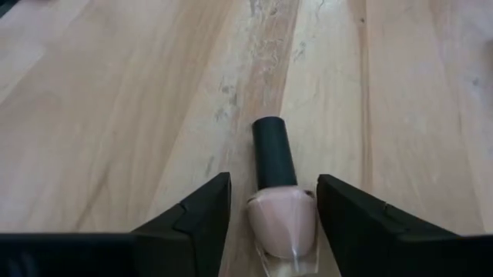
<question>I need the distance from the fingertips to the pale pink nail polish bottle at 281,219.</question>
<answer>2.6 cm.</answer>
